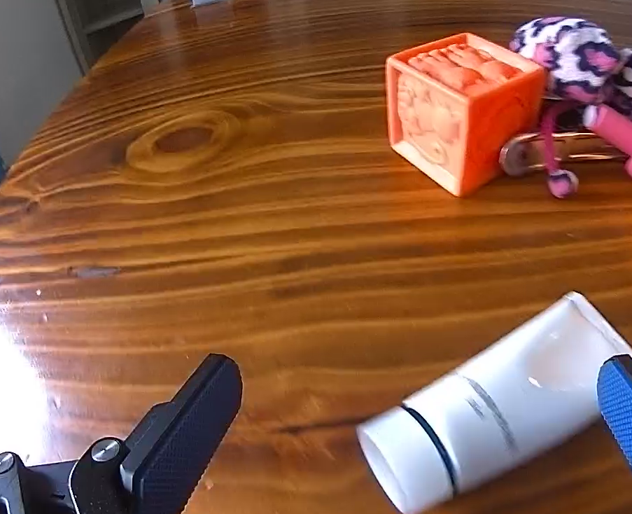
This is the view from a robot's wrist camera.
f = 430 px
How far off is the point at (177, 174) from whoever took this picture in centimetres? 24.0 centimeters
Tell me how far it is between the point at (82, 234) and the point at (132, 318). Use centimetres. 8.0 centimeters
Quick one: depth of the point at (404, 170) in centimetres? 20.6 centimeters
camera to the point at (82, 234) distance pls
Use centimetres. 22.4 centimeters
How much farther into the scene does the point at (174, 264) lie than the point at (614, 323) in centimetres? 6.2 centimeters
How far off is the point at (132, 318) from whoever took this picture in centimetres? 17.9 centimeters
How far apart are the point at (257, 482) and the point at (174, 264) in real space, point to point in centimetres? 10.6 centimeters
